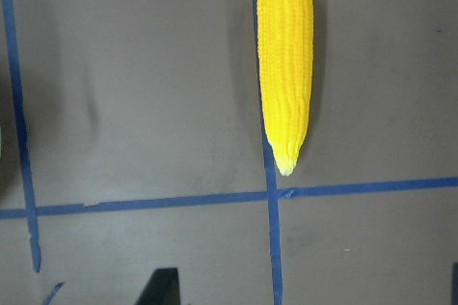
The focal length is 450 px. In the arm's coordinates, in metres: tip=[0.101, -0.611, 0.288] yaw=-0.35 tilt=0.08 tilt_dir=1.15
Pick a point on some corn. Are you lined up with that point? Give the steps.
Corn: at (284, 11)
Spot straight below the gripper: (294, 168)
Gap right in the picture ≈ -0.006 m
Gap up in the picture ≈ 0.141 m
Picture right, in the arm's axes = (cos(yaw), sin(yaw)) = (cos(-0.35), sin(-0.35)) = (0.939, -0.343)
Picture up, in the arm's axes = (-sin(yaw), cos(yaw)) = (0.343, 0.939)
Move = gap right × picture right + gap up × picture up = -0.006 × (0.939, -0.343) + 0.141 × (0.343, 0.939) = (0.043, 0.134) m
Goal = tip + move = (0.101, -0.611) + (0.043, 0.134) = (0.144, -0.477) m
Length of the move = √(0.043² + 0.134²) = 0.141 m
Lined up (within 0.02 m)? 0.141 ≥ 0.02, so no
